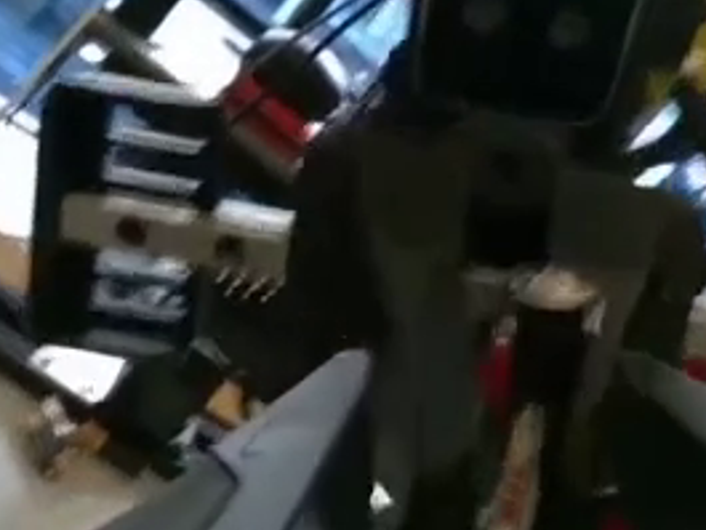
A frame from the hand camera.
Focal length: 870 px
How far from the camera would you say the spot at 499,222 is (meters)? Roughly 0.173 m.
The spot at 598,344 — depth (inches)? It's roughly 4.4 in from the lens.
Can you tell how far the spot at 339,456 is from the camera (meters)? About 0.078 m.
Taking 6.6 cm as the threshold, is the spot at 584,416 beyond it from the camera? yes
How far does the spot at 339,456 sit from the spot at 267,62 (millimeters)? approx 919 mm
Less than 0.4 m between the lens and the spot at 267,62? no
